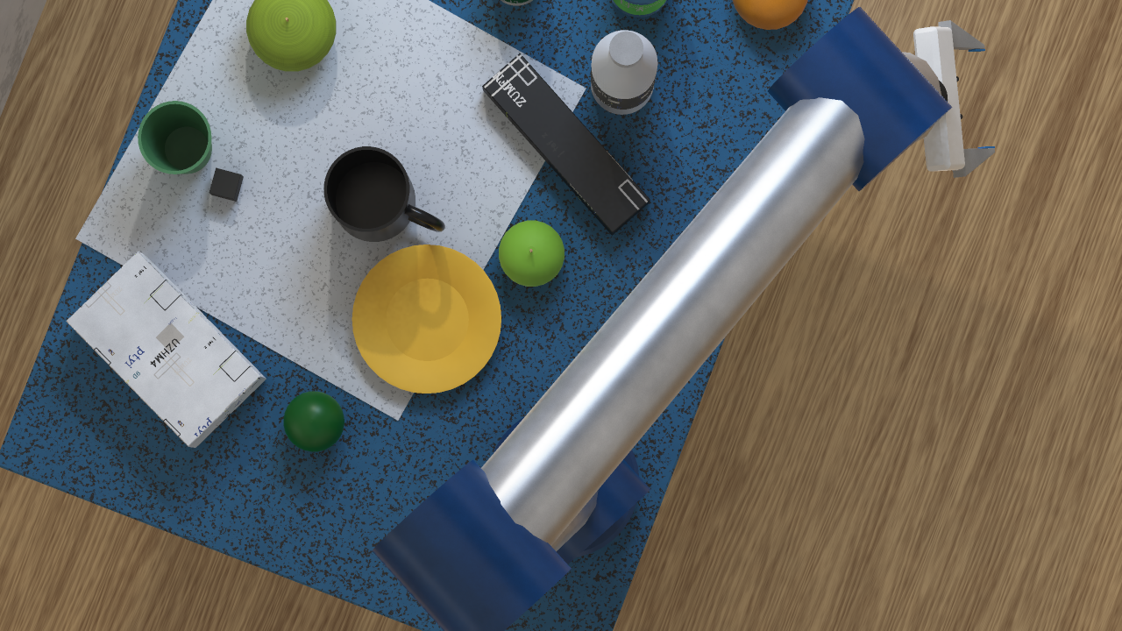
How much distance separates the camera from the bottle at pixel x=623, y=72?
A. 1.64 m
B. 2.81 m
-> B
Find out if the spot at x=486, y=281 is farther than 1 m from the camera
A. No
B. Yes
-> B
i need the depth for the cup at pixel x=175, y=138
A. 4.23 m
B. 5.98 m
C. 2.12 m
D. 2.99 m
-> D
What is the depth value of the ball at pixel x=314, y=421?
A. 1.75 m
B. 2.93 m
C. 4.91 m
D. 1.04 m
-> B
In this picture, how far from the camera is the spot at x=389, y=278?
A. 2.98 m
B. 18.82 m
C. 5.51 m
D. 10.18 m
-> A
Range to the spot at x=914, y=354?
A. 6.23 m
B. 17.26 m
C. 3.74 m
D. 10.37 m
-> C
What's the range from the camera to the box at pixel x=166, y=350?
A. 2.93 m
B. 13.78 m
C. 6.35 m
D. 1.35 m
-> A
Check if the spot at x=1011, y=87 is closer to camera than the spot at x=588, y=152.
A. No
B. Yes
-> A
